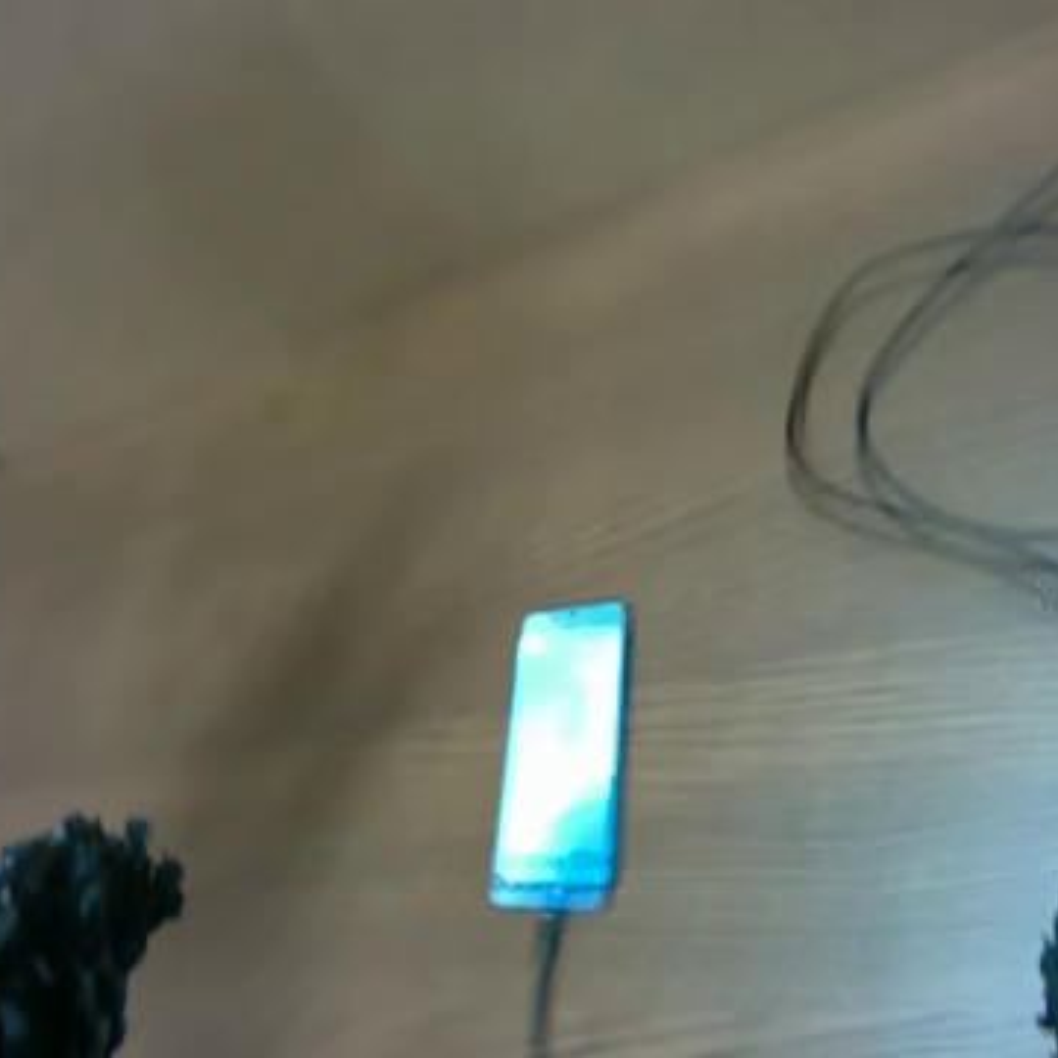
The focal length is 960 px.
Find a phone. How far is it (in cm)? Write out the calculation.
Pixel: (562, 792)
Edges: (552, 909), (569, 607)
Size in the image = √((569 - 552)² + (909 - 607)²) = 302 px
Physical size ≈ 16.8 cm
Distance = focal length × physical size / size in the image = 960 × 16.8 / 302 = 53.4 cm
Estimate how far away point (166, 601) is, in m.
0.798
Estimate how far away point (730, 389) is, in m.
0.590
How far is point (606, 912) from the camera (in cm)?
49.5
